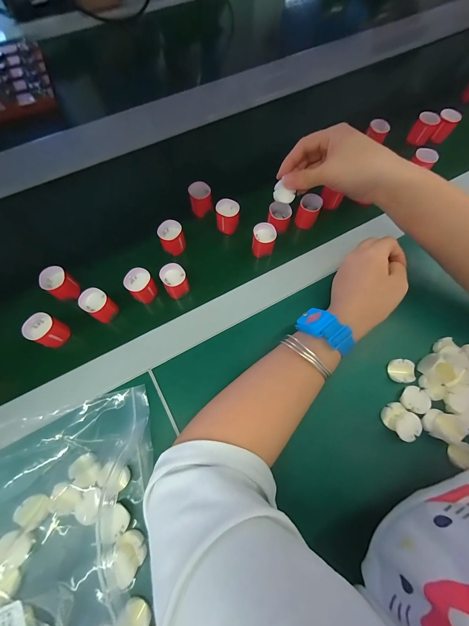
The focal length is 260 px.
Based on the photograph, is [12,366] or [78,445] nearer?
[78,445]

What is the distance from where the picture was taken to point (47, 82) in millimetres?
466

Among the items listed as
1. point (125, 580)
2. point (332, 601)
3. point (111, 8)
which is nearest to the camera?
point (332, 601)

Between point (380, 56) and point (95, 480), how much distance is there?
834 millimetres

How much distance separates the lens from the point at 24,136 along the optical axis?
19.23 inches

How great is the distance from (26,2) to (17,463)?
871 millimetres

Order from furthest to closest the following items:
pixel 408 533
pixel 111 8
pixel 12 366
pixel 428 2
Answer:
pixel 428 2 > pixel 111 8 > pixel 12 366 > pixel 408 533

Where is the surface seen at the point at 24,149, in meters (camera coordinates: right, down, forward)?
(-0.331, -0.257, 0.409)

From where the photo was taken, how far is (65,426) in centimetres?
26.0

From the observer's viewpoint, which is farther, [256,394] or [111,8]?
[111,8]

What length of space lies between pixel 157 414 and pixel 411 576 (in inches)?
8.67

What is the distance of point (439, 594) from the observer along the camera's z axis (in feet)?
0.400

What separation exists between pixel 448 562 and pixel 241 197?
65.1 centimetres

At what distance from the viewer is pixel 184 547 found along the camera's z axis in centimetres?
13.9

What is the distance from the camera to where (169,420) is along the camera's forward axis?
268 mm

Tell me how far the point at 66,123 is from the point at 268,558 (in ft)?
2.387

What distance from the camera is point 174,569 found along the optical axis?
0.437 ft

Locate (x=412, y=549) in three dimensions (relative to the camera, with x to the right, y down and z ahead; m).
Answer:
(0.107, 0.142, 0.156)

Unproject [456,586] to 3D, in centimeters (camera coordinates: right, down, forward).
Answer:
(10.6, 13.1, 12.4)

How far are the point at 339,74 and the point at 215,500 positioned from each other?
0.702m

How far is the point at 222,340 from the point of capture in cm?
29.6

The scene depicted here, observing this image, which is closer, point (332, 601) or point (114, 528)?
point (332, 601)

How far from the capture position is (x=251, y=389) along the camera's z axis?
232 millimetres
